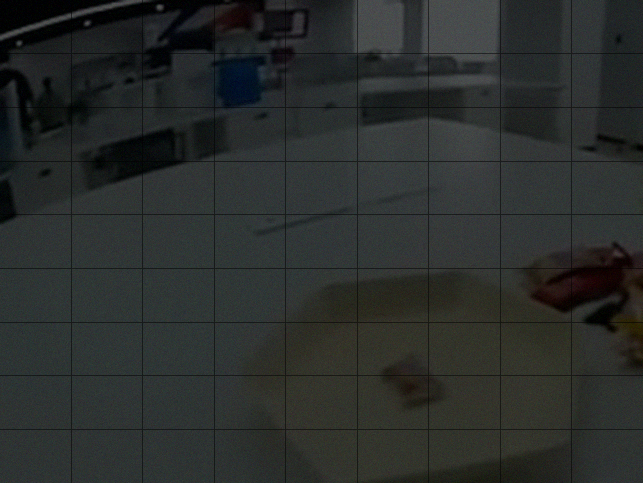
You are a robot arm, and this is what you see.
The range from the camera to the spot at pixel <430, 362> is 1.0 feet.
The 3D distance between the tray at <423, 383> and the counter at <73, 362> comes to 1.0 feet.
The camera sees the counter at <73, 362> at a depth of 1.2 feet.
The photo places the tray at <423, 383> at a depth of 0.9 feet.
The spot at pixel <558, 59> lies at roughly 12.2 feet from the camera.
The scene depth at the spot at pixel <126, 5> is 19.9 feet.
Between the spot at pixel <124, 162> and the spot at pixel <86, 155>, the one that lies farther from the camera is the spot at pixel <124, 162>.
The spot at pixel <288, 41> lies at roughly 17.6 feet from the camera.
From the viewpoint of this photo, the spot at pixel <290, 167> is 3.1 feet away.
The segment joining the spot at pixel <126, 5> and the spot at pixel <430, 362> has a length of 24.6 feet.
